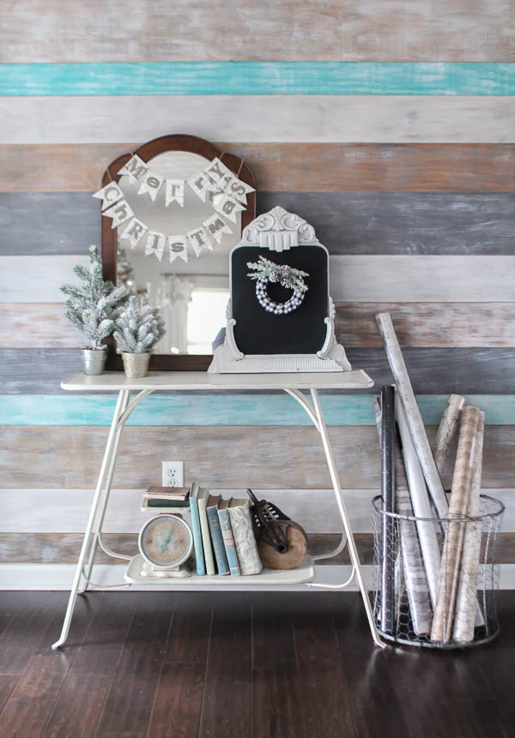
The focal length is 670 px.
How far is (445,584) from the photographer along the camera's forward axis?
2.03 m

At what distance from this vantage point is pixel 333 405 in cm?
232

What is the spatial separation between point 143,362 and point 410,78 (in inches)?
50.4

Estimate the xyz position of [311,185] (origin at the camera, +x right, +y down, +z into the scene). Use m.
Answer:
(0.18, -0.61, 2.24)

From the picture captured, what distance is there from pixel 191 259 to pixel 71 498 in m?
0.94

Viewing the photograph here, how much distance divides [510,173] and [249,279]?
0.95m

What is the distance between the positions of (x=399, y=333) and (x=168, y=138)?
1011mm

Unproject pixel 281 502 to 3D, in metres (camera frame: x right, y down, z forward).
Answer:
(0.09, 0.47, 2.34)

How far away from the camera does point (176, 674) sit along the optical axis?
1.87 meters

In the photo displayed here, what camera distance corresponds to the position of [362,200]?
225 centimetres

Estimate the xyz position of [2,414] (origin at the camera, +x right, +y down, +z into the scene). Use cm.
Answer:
(-89, 16, 232)

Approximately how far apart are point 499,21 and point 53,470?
2.12 meters

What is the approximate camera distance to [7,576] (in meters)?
2.36

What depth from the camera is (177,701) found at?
175cm

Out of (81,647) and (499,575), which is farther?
(499,575)

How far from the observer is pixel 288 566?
2055mm

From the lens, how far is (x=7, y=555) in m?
2.36

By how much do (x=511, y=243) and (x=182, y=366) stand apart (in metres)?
1.19

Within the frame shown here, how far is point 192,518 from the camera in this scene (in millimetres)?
2029
